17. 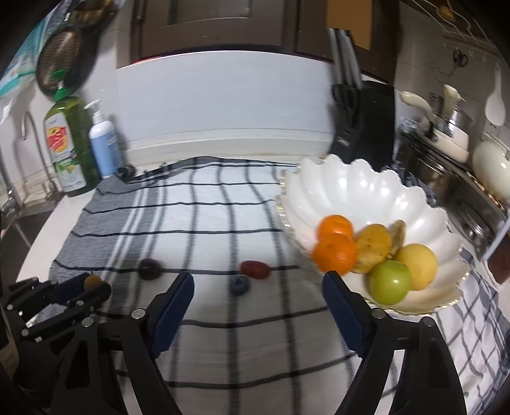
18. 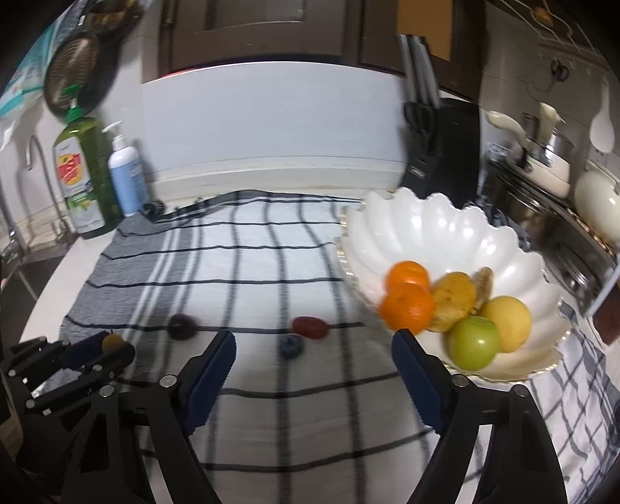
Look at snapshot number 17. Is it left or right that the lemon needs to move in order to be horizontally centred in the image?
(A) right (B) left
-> B
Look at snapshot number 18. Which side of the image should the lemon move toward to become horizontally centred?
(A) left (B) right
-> A
